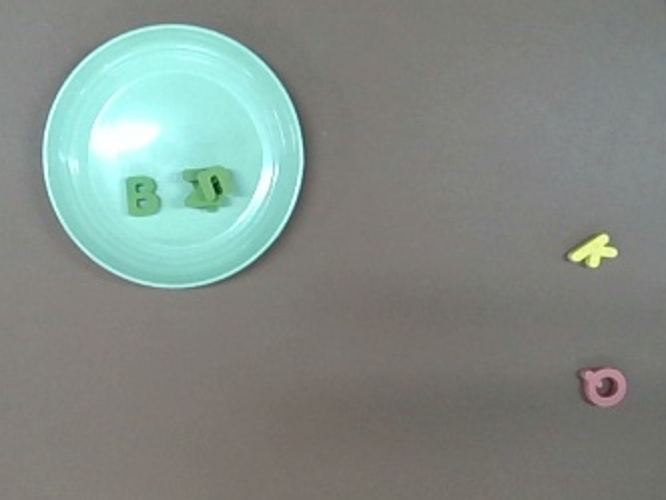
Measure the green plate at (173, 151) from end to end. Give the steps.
Actual span ≈ 20.0 cm
Endpoints: (172, 25), (172, 288)
Apparent span = 288 − 25 = 263 px
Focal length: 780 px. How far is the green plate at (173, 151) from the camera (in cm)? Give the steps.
Depth = focal length × actual span ÷ apparent span = 780 × 20.0 ÷ 263 = 59.3 cm
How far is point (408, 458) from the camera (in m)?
0.656
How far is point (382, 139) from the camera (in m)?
0.621
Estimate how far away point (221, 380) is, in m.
0.646
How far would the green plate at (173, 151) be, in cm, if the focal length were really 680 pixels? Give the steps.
Depth = focal length × actual span ÷ apparent span = 680 × 20.0 ÷ 263 = 51.7 cm
